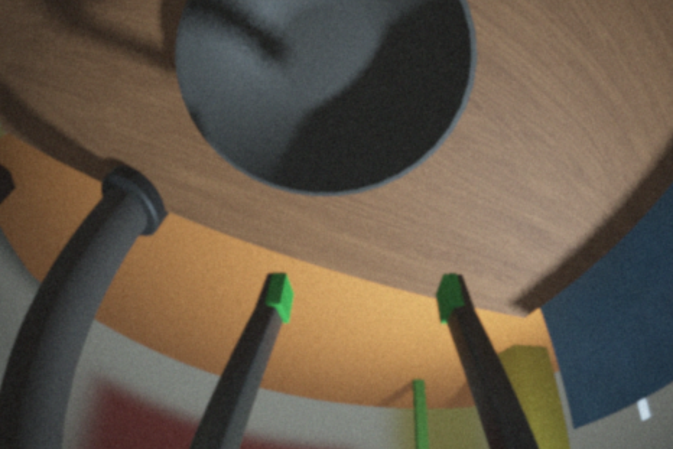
hand lateral shift for the bowl at 325,61: 26 millimeters to the left
end effector lateral offset to pixel 493,163: 106 millimeters to the right
TCP to the bowl at 325,61 along tool axis: 116 millimeters
